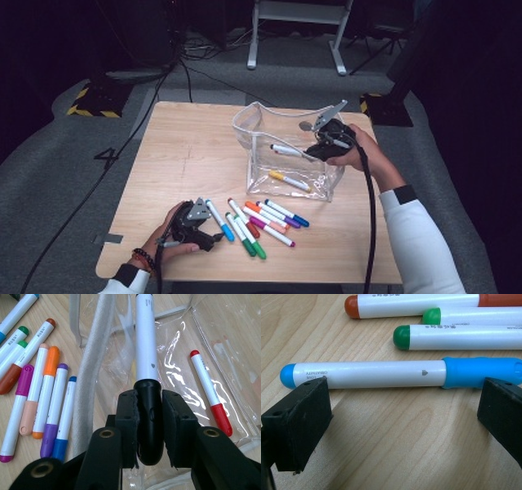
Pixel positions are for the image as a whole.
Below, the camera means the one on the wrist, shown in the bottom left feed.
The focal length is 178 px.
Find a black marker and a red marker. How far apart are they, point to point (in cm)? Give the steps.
Black marker: pixel (145, 346), depth ≈ 14.0 cm
Red marker: pixel (207, 389), depth ≈ 26.2 cm
Gap in the image plane ≈ 10.5 cm
Depth gap = 26.2 - 14.0 = 12.2 cm
Straight-line distance = √(gap in the image plane² + depth gap²) = √(10.5² + 12.2²) = 16.1 cm
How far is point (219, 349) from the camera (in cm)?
28.9
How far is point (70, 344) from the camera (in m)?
0.279
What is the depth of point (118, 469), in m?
0.054
